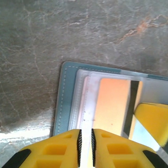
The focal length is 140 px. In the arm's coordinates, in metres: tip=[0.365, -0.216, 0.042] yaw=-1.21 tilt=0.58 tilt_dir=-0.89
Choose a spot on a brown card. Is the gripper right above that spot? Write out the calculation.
Brown card: at (112, 105)
Spot straight below the gripper: (70, 119)
Gap right in the picture ≈ 0.042 m
Gap up in the picture ≈ 0.004 m
Picture right, in the arm's axes = (cos(yaw), sin(yaw)) = (cos(-1.21), sin(-1.21)) = (0.353, -0.936)
Picture up, in the arm's axes = (-sin(yaw), cos(yaw)) = (0.936, 0.353)
Move = gap right * picture right + gap up * picture up = 0.042 * (0.353, -0.936) + 0.004 * (0.936, 0.353) = (0.019, -0.038) m
Goal = tip + move = (0.365, -0.216) + (0.019, -0.038) = (0.384, -0.254) m
Length of the move = sqrt(0.019^2 + (-0.038)^2) = 0.042 m
Lined up (within 0.02 m)? 0.042 >= 0.02, so no
